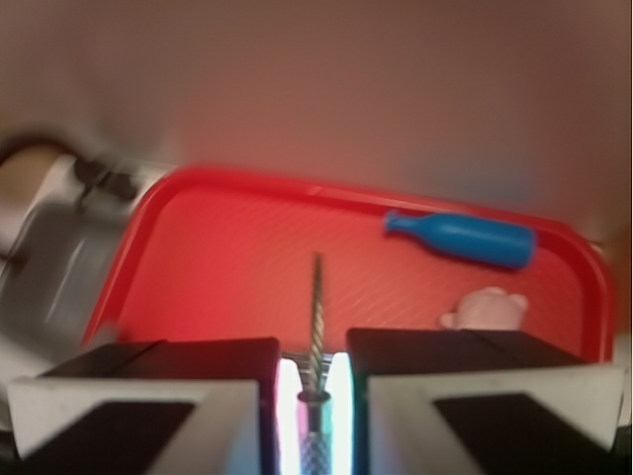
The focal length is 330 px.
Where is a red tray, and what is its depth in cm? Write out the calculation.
Location: (246, 247)
Edges: (119, 254), (609, 275)
Size in the image = √((609 − 119)² + (275 − 254)²) = 490 px
True size ≈ 41.9 cm
Depth = focal length × true size / size in the image = 330 × 41.9 / 490 = 28.2 cm
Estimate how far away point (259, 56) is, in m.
0.21
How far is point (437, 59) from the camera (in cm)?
18.6
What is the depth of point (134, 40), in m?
0.23
